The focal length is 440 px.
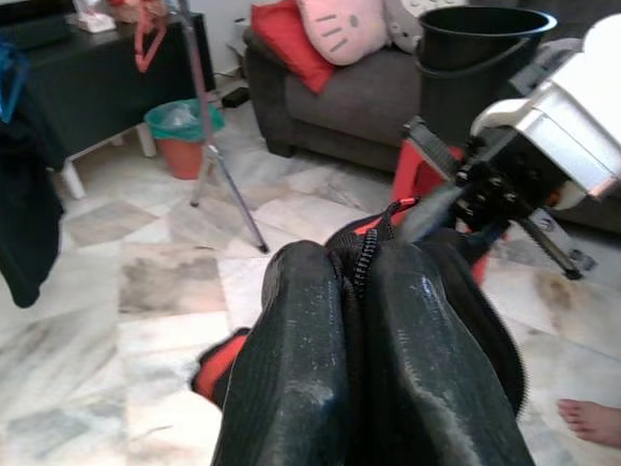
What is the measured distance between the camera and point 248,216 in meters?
1.244

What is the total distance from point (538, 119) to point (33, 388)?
113.9cm

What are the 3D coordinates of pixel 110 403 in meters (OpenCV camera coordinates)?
(-0.435, 0.371, 0.943)

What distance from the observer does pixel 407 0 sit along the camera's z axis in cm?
133.0

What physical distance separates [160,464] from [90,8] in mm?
1440

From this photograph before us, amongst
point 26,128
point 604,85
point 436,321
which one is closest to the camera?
point 436,321

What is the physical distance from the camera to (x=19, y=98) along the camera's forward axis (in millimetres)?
837

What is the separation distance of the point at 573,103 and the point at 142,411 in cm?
100.5

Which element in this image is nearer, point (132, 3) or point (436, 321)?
point (436, 321)

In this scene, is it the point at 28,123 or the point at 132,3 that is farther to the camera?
the point at 132,3

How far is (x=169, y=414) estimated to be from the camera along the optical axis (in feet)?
3.042

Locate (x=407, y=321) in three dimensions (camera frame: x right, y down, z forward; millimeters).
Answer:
(14, 13, 64)

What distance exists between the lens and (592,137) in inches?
5.35

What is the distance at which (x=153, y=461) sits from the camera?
86.3 centimetres

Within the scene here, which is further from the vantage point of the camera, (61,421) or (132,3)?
(132,3)

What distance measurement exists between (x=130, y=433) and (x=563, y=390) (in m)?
0.957

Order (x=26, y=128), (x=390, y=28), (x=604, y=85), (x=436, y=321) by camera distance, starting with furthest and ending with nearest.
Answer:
(x=390, y=28) → (x=26, y=128) → (x=604, y=85) → (x=436, y=321)

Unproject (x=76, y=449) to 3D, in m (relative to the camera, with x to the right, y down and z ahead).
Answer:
(-0.474, 0.439, 0.877)

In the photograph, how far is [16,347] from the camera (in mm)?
1031

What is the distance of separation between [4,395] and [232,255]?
61.6cm

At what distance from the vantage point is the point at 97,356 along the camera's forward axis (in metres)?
1.018

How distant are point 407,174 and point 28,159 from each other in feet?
2.927

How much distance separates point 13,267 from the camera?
0.904m
